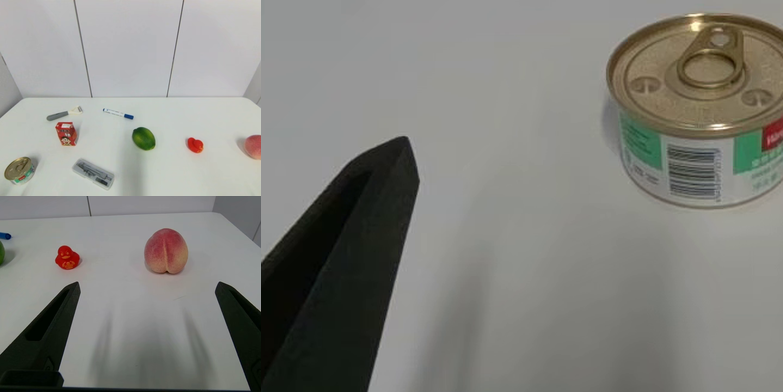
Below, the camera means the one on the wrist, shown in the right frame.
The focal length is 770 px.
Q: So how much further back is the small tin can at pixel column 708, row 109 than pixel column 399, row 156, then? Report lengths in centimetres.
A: 10.2 cm
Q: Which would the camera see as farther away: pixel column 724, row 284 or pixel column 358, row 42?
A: pixel column 358, row 42
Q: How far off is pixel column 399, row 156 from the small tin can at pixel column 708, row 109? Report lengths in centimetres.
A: 13.0 cm
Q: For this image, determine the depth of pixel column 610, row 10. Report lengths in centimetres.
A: 36.3 cm
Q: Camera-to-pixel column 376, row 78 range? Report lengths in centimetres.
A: 35.3 cm
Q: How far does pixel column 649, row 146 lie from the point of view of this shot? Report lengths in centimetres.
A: 24.7 cm
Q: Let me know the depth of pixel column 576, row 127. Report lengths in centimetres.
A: 30.0 cm
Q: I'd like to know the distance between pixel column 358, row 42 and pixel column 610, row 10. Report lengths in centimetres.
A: 11.9 cm
